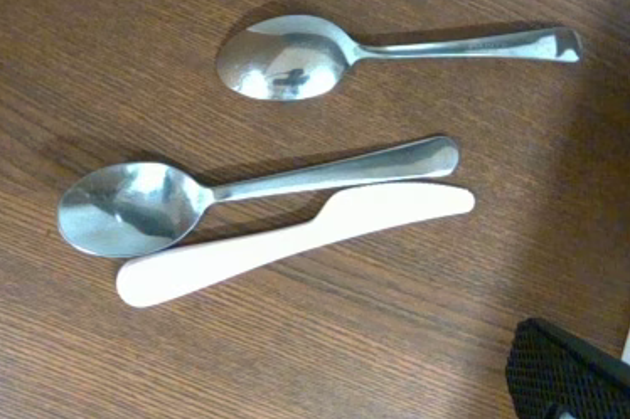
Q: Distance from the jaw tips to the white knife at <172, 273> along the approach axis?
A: Around 0.129 m to go.
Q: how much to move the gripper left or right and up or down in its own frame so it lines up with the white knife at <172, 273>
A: Go 0.037 m left and 0.084 m down.
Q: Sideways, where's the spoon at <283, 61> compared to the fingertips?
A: It's 0.014 m right.
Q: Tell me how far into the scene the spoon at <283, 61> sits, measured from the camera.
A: The spoon at <283, 61> sits about 0.265 m away.
